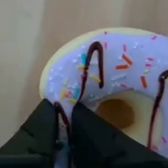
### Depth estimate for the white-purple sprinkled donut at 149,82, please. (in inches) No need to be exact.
Around 4 in.

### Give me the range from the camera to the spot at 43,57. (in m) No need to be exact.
Around 0.12 m.

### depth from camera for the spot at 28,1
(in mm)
Around 113 mm.

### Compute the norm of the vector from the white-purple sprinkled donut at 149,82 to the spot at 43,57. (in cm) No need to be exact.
Around 5 cm.

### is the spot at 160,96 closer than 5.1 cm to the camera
No.

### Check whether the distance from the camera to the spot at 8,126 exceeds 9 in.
No.

